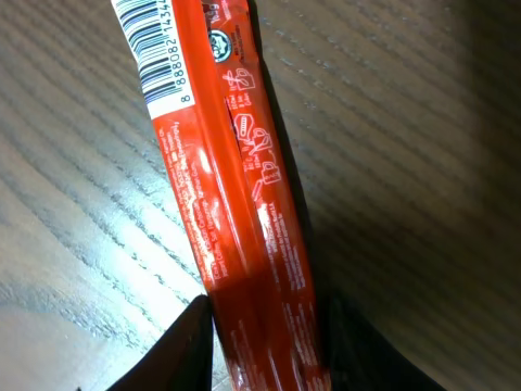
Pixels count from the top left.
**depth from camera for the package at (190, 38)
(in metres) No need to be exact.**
0.08 m

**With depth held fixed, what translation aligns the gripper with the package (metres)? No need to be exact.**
0.02 m to the left / 0.07 m up

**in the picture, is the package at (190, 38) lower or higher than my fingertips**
higher

